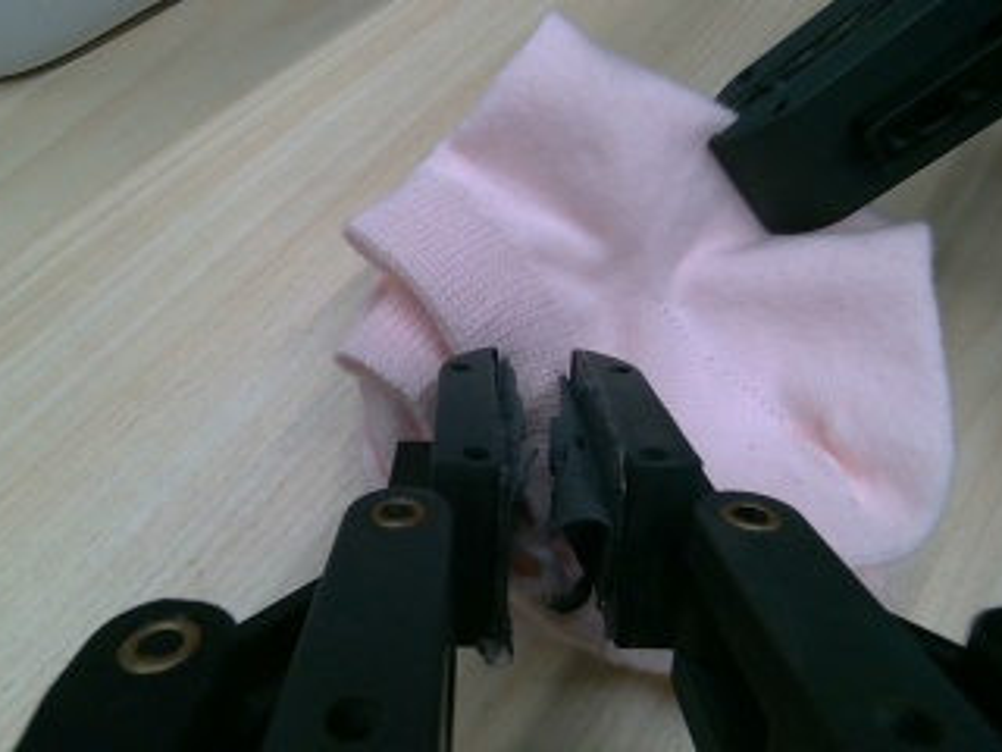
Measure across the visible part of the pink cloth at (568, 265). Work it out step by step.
True size ≈ 8.6 cm
Opposite edges: (353, 223), (937, 338)
Size in pixels = √((937 − 353)² + (338 − 223)²) = 595 px
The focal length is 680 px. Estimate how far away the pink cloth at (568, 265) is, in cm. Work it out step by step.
Depth = focal length × true size ÷ size in pixels = 680 × 8.6 ÷ 595 = 9.8 cm
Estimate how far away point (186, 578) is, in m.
0.11
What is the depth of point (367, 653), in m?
0.05
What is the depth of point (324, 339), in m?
0.13
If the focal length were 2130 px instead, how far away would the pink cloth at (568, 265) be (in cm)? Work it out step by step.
Depth = focal length × true size ÷ size in pixels = 2130 × 8.6 ÷ 595 = 30.8 cm
